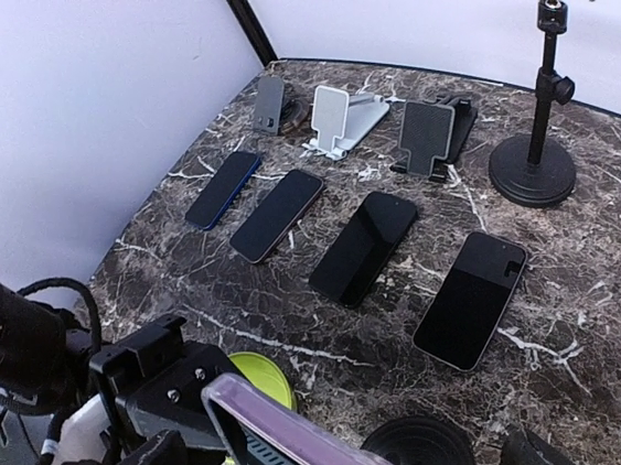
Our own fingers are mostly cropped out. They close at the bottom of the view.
Looking through the wrist camera, do I go up or down to face the black plastic folding stand at (427, 123) head-on?
A) up B) down
-> A
how far is the black plastic folding stand at (427, 123) off the gripper centerline, left or right?
A) left: 10.2 cm B) right: 10.2 cm
-> B
Is the black plastic folding stand at (427, 123) still farther away than 60 cm along the line the tool tip is pointing?
A) No B) Yes
-> A
